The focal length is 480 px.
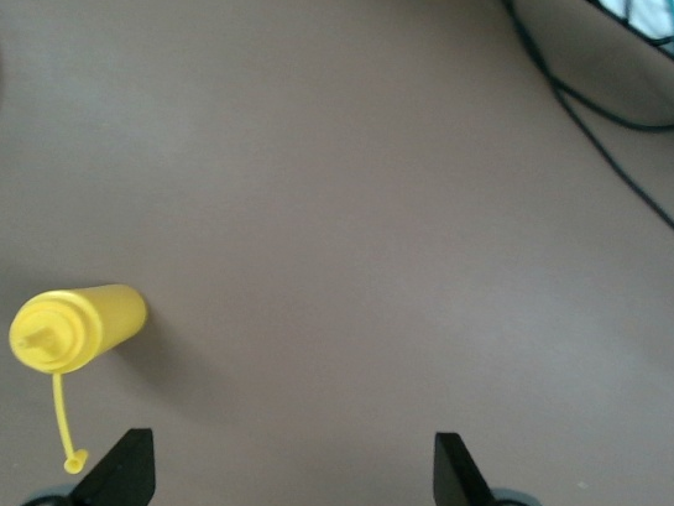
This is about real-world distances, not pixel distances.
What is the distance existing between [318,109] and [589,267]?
0.30 m

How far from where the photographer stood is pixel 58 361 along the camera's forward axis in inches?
10.08

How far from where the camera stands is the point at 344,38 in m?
0.44

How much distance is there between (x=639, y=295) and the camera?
47.8 centimetres

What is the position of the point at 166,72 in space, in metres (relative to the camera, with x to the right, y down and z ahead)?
(-0.148, -0.156, 0.415)

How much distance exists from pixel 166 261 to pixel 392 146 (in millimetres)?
227

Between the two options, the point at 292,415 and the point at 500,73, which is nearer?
the point at 292,415

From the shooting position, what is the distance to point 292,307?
0.42 m

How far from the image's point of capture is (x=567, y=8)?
48.0 centimetres

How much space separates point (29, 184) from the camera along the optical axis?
393mm

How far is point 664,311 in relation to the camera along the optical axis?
1.580 ft

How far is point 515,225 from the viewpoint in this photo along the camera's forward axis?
460 millimetres

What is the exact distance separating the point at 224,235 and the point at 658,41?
0.48 m

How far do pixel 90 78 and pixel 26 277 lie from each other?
0.18 m

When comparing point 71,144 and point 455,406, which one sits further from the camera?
point 455,406

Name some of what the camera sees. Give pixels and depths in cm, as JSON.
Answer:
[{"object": "yellow squeeze bottle", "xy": [77, 327], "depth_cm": 26.0}]

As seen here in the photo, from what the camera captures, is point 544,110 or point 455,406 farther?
point 544,110

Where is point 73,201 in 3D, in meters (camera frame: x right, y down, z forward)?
(-0.222, -0.044, 0.398)
